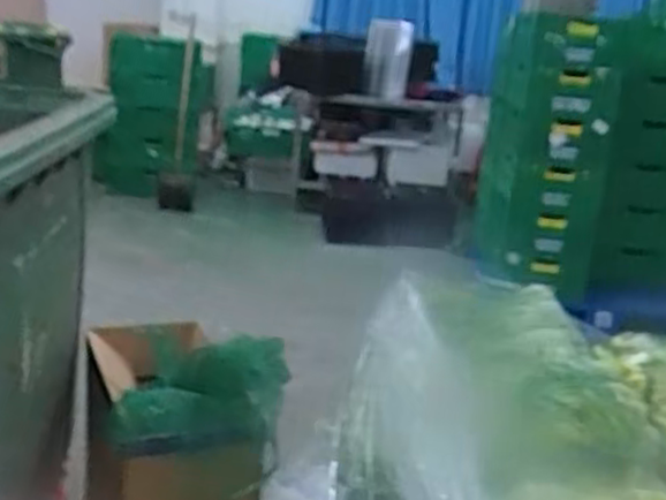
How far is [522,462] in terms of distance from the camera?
1.534 metres

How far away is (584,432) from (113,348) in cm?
117.3

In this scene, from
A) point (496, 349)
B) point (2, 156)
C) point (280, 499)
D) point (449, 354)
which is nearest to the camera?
point (2, 156)

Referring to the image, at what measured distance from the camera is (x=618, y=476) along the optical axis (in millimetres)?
1541

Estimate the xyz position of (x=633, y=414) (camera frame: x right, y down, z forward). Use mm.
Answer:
(538, 294, 1513)

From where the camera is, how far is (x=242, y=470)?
163.9 centimetres

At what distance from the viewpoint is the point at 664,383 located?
5.777 ft

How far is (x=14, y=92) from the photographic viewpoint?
2056 millimetres

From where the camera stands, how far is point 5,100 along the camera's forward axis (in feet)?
6.630

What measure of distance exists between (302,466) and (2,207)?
40.90 inches

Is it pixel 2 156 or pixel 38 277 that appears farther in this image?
pixel 38 277

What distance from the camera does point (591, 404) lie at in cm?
147.9

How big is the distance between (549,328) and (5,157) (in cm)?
114.5

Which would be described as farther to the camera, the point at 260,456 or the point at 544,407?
the point at 260,456

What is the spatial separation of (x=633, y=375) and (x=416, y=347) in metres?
0.485

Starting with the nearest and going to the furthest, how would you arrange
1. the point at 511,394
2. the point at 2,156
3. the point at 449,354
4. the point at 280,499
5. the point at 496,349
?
the point at 2,156
the point at 511,394
the point at 449,354
the point at 496,349
the point at 280,499

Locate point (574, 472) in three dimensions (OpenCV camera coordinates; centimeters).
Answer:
(44.1, 40.7, 154.7)

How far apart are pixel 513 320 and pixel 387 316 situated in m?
0.308

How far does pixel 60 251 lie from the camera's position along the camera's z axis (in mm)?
1796

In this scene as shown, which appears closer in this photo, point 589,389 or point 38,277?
point 589,389

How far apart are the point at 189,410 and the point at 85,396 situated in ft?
0.768

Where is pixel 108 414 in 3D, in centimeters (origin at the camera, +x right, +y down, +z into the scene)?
(-45.9, 33.6, 175.1)

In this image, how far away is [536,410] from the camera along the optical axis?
4.851 feet
